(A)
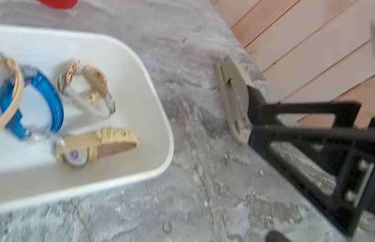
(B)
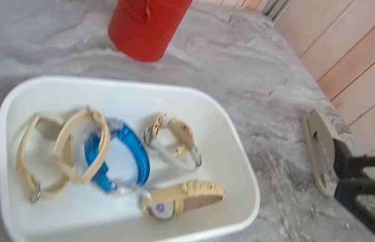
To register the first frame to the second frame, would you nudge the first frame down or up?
Down

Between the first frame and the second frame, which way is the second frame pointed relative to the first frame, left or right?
Left

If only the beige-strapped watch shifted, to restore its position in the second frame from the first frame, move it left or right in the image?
Right

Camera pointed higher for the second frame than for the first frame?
Yes

